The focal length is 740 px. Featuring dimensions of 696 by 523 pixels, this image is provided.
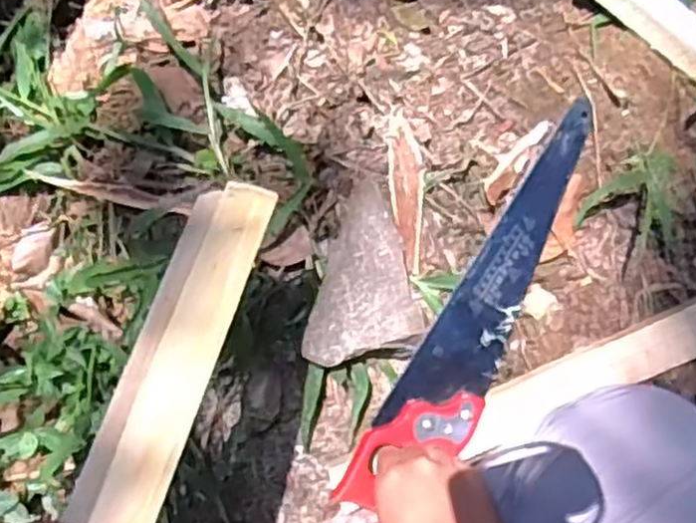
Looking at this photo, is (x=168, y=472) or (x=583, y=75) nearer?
(x=168, y=472)

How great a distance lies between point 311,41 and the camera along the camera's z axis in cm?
79.5

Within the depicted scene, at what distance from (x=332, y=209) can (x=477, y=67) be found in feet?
0.712

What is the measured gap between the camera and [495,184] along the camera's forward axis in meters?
0.762

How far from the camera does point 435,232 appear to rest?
763 mm

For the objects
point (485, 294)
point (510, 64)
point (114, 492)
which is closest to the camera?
point (114, 492)

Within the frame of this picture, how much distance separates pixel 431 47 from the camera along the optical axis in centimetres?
78.8

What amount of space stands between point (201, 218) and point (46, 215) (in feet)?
1.214

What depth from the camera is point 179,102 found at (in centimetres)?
78.3

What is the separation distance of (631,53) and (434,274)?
0.324 meters

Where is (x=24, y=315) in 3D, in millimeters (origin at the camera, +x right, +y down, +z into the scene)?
(-353, 59, 819)

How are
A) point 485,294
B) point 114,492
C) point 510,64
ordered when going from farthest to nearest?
point 510,64, point 485,294, point 114,492

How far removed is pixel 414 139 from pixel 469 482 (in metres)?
0.338

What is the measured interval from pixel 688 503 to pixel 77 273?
2.040 ft

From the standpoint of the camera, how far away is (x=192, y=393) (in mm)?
477

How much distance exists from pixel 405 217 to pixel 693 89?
36.7 cm

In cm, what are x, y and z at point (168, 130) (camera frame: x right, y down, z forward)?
(-18.2, -13.4, 76.5)

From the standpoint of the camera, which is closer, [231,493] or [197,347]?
[197,347]

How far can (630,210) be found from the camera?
0.791 metres

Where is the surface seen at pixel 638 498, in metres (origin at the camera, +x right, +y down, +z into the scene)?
(0.208, 0.170, 0.523)

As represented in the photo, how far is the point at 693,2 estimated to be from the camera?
0.878m

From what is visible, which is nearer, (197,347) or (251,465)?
(197,347)

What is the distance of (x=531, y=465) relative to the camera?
0.585 meters
